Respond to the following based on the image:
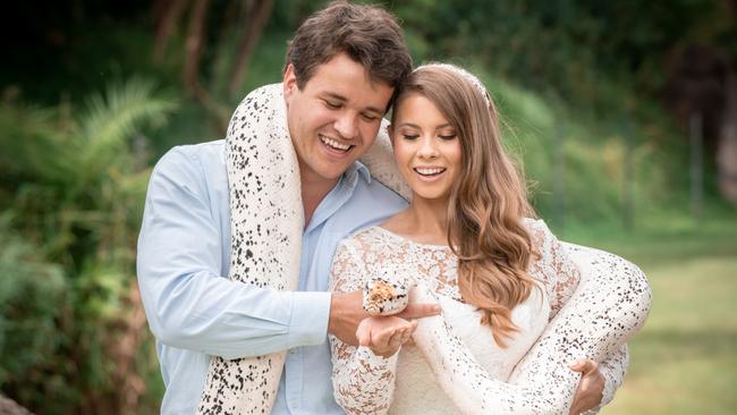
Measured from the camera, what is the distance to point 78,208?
19.3ft

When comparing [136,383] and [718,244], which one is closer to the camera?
[136,383]

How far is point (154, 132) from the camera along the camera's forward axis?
28.7 ft

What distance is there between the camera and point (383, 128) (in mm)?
3336

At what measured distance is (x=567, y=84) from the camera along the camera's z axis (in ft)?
53.9

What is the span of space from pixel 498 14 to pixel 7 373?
12268 mm

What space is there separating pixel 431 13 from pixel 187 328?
44.7 feet

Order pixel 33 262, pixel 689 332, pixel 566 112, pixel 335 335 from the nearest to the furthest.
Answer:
pixel 335 335, pixel 33 262, pixel 689 332, pixel 566 112

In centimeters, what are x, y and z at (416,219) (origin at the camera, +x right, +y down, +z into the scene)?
(13, 3, 316)

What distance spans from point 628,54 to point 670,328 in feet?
27.7

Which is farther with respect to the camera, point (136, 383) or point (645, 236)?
point (645, 236)

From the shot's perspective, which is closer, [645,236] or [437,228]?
[437,228]

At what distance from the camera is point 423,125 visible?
119 inches

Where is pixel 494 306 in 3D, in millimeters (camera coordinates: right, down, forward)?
(323, 253, 2916)

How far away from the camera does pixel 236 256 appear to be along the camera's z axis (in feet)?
9.78

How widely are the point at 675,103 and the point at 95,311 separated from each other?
12.5m

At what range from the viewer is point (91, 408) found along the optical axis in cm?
576

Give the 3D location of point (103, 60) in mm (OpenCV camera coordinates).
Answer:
(-2286, -1268, 9867)

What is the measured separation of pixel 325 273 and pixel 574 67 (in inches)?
553

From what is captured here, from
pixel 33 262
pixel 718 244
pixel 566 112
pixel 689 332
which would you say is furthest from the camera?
pixel 566 112

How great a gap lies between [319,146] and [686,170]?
13.1 m

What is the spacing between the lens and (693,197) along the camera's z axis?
1471cm

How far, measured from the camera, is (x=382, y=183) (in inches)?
132
